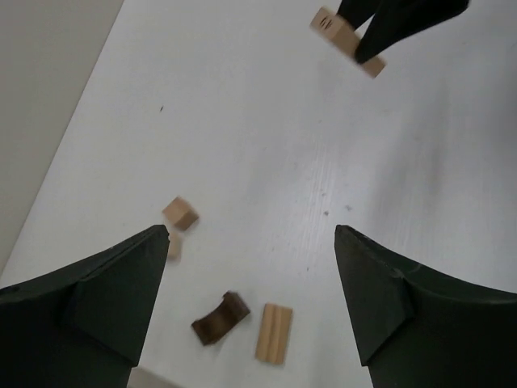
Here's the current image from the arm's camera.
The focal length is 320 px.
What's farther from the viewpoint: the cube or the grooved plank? The cube
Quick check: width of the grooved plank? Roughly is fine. About 3 centimeters
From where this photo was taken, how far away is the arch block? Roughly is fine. About 37 centimeters
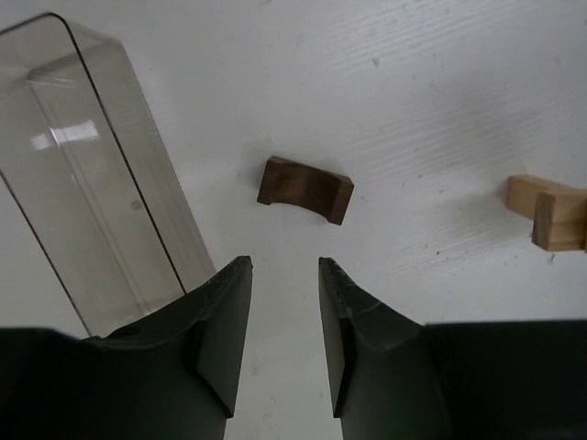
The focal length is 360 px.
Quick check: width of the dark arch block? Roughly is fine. About 3 centimeters
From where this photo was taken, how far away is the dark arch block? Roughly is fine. About 26 centimeters
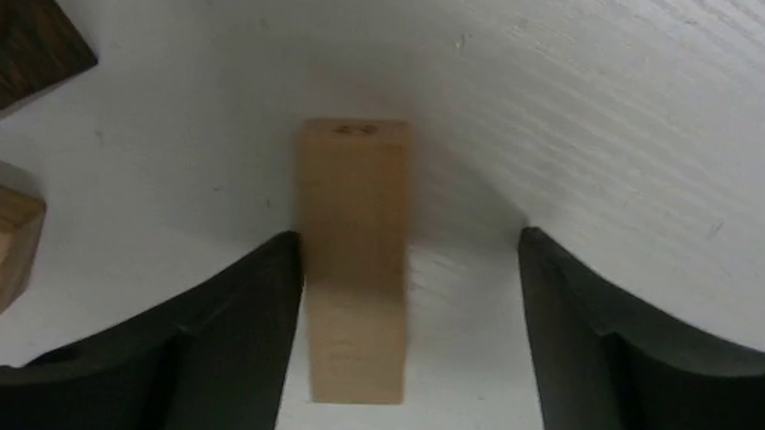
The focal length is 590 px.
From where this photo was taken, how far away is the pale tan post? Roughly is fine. About 14 centimeters
